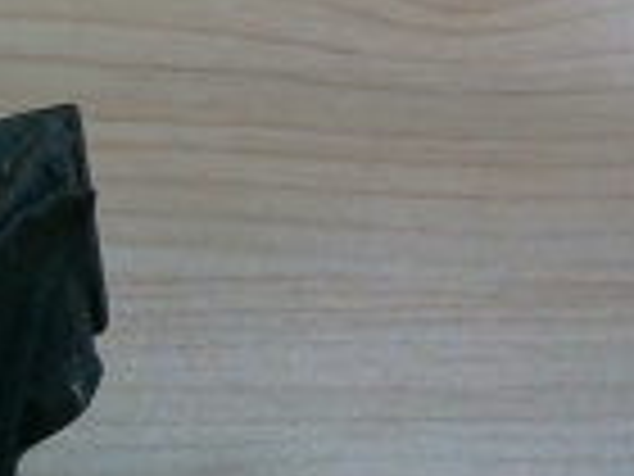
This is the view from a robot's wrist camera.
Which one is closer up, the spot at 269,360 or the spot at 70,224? the spot at 70,224
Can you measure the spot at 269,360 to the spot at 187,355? 1.0 centimeters
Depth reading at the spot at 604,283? 12.5 centimeters
